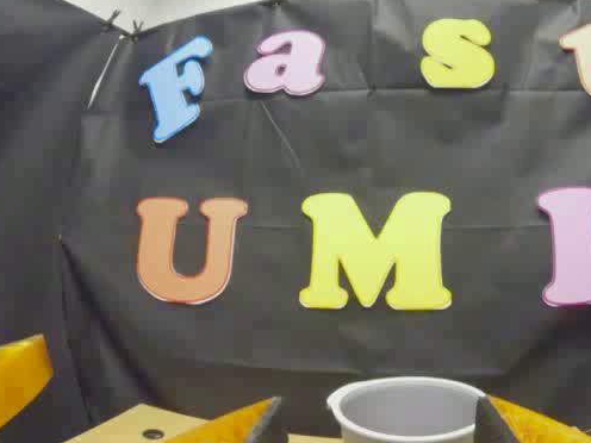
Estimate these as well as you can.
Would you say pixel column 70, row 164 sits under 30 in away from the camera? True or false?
False.
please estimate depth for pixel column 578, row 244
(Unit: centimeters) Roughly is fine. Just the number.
67
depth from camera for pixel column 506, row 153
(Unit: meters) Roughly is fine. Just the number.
0.77
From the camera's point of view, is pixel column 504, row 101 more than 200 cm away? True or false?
False.
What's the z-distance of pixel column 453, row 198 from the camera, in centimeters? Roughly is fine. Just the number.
80
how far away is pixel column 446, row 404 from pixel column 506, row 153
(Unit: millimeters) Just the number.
633
